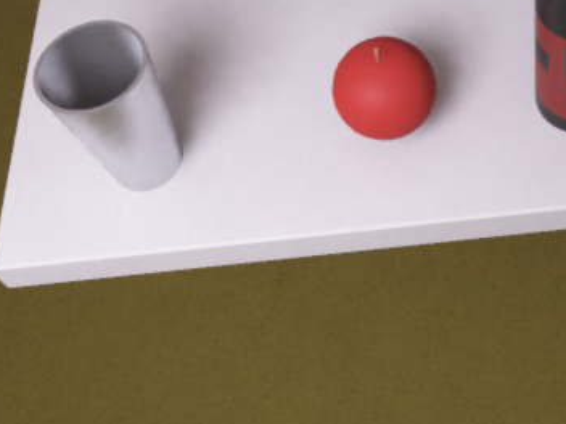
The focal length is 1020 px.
Is the cup seen at (121,124) out past 30 inches from the camera?
A. Yes B. No
Answer: B
need distance the surface at (20,413) to the cup seen at (121,124)
A. 90.5 inches B. 179.6 inches C. 356.7 inches D. 45.6 inches
Answer: D
Which is closer: the surface at (496,216), the surface at (425,405)?
A. the surface at (425,405) B. the surface at (496,216)
Answer: B
Is the surface at (20,413) nearer the camera than the surface at (92,150), or is it the reverse?
A. the surface at (20,413) B. the surface at (92,150)
Answer: B
From the camera's point of view, which is nearer: the surface at (29,101) or the surface at (354,92)?
A. the surface at (354,92) B. the surface at (29,101)
Answer: A
